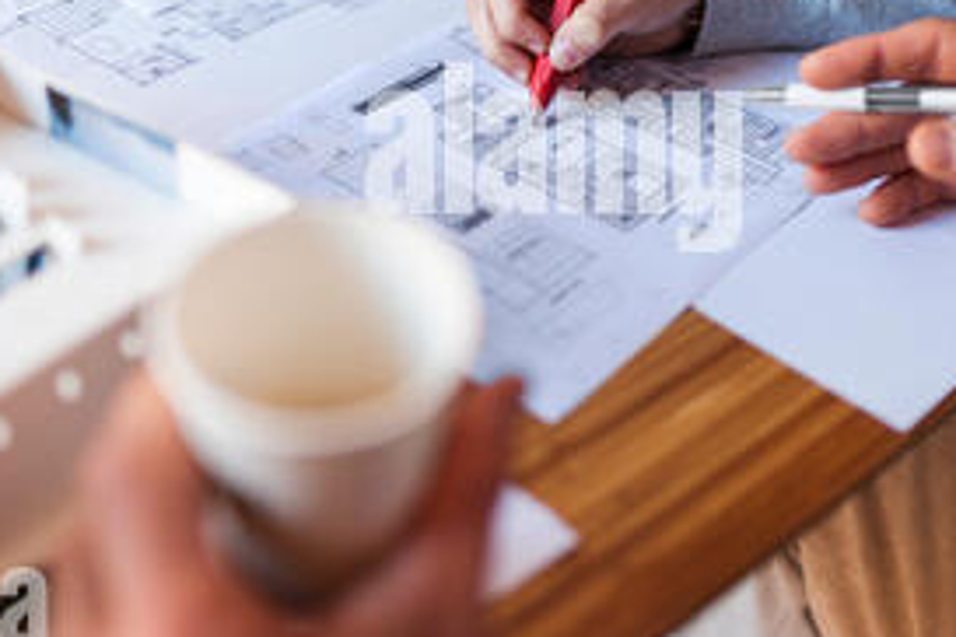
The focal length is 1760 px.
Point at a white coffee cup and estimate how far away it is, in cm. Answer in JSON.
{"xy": [316, 383], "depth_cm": 56.0}
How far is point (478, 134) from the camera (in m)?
0.797
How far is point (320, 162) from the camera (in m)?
0.772
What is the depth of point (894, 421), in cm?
67.9
